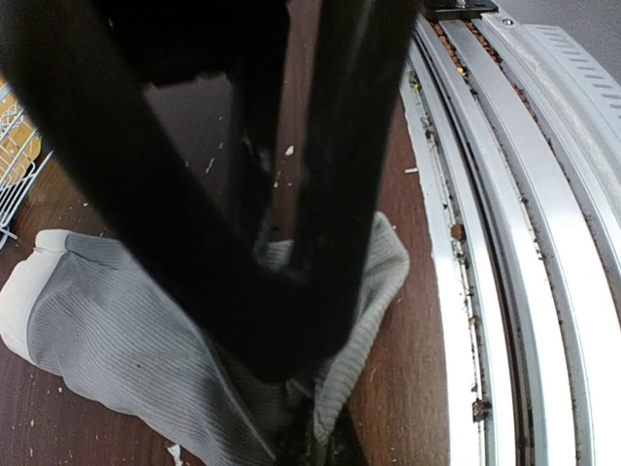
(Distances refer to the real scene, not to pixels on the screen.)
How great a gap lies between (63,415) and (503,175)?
262mm

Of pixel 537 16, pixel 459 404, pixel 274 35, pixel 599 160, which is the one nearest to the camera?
pixel 274 35

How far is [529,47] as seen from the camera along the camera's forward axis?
17.8 centimetres

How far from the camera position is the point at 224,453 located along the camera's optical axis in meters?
0.09

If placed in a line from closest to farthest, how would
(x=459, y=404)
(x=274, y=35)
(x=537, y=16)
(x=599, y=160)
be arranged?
(x=274, y=35) < (x=459, y=404) < (x=599, y=160) < (x=537, y=16)

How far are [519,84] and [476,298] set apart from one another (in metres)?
0.14

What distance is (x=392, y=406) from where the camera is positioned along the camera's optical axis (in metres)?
0.10

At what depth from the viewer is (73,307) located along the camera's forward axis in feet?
0.41

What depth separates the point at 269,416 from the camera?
0.10 m

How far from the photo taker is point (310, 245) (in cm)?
4.4

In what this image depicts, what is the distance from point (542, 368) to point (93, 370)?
0.17 meters

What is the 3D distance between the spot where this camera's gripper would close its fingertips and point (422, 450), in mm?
37

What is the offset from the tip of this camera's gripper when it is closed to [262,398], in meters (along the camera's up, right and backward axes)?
(0.000, -0.020, -0.006)

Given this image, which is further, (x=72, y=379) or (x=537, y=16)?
(x=537, y=16)

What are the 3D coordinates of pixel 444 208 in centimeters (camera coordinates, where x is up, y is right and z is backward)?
(1.5, 5.7, -14.0)

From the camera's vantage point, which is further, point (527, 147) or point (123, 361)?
point (527, 147)

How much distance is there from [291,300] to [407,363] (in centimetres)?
7.9

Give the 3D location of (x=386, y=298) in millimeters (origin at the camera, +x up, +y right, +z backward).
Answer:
(-20, 24, -113)

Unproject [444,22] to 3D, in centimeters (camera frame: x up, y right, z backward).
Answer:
(18.8, 10.7, -22.3)

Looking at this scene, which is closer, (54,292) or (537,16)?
(54,292)

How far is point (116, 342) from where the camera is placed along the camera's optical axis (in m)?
0.11

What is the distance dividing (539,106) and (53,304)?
0.29 metres

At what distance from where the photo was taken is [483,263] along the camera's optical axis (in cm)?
13.4

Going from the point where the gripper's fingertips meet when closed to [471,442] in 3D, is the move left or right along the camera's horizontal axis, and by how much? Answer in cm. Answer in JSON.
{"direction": "right", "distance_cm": 5.5}

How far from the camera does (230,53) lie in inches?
2.75

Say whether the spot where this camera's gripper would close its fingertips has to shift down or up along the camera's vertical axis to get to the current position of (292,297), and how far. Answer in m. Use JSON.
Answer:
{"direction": "up", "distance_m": 0.045}

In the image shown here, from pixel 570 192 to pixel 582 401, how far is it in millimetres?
91
